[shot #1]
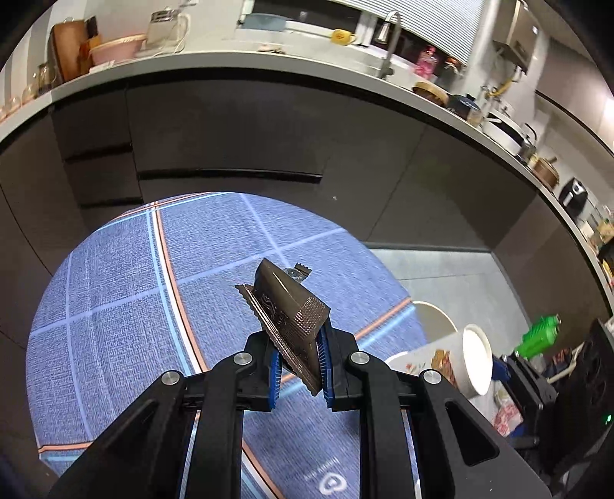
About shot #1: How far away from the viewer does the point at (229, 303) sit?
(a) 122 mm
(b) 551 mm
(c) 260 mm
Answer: c
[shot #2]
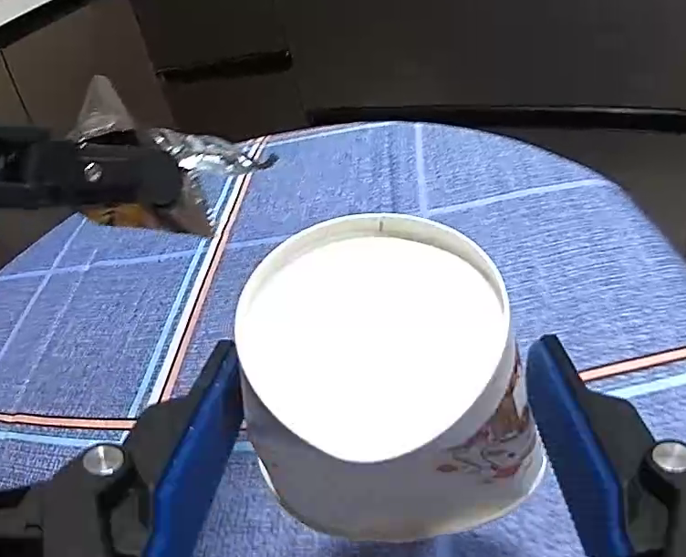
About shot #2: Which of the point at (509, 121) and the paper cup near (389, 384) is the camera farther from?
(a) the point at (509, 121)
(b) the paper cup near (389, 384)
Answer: a
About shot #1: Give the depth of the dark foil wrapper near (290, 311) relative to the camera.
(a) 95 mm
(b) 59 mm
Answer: a
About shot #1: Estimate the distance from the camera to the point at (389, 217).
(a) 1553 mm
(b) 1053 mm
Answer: b
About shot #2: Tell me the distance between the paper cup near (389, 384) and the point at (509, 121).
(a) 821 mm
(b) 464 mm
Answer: a
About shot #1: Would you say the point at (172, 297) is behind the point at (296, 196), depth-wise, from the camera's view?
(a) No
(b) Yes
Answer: a
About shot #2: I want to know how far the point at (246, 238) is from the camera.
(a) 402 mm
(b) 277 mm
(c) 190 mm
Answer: a
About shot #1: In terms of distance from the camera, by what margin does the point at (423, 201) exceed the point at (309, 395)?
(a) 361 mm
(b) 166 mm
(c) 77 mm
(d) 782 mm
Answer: d
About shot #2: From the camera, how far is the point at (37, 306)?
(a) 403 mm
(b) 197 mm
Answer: a
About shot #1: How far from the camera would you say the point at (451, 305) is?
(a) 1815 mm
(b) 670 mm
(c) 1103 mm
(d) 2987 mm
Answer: c
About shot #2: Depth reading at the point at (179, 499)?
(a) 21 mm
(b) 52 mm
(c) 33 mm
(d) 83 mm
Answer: d
